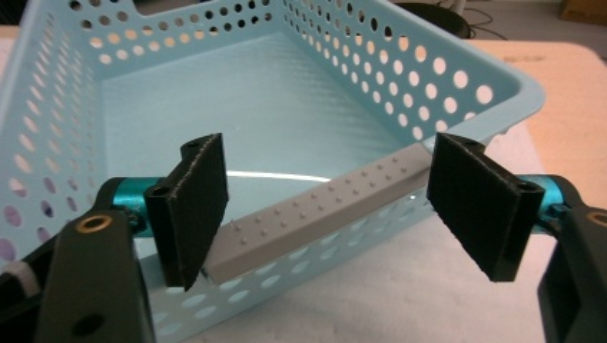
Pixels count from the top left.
Input: Which object lies further away from the lens, point (x=400, y=140) or point (x=526, y=319)?
Output: Farther: point (x=400, y=140)
Input: Which object lies further away from the lens, point (x=192, y=33) or point (x=196, y=135)?
Output: Farther: point (x=192, y=33)
Input: Which object lies further away from the lens, point (x=206, y=313) or point (x=298, y=126)?
Output: Farther: point (x=298, y=126)
Input: Compute the depth of point (x=229, y=45) in camera coordinates.
Output: Estimated at 31.8 centimetres.
Input: Point (x=229, y=45) is how far from point (x=206, y=313)?
Output: 27.1 centimetres or so.
